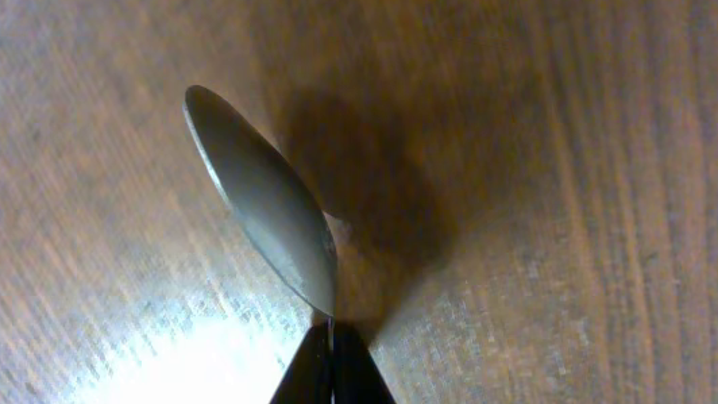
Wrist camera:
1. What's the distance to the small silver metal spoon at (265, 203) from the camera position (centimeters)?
7.0 cm or so.
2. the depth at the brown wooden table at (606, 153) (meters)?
Maybe 0.082 m.
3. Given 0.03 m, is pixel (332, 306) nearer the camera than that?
Nope
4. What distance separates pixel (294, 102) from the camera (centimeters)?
Somewhere near 7.7 cm.
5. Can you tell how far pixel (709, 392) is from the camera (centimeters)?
10.4 cm from the camera.
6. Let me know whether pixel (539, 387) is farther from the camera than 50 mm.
Yep
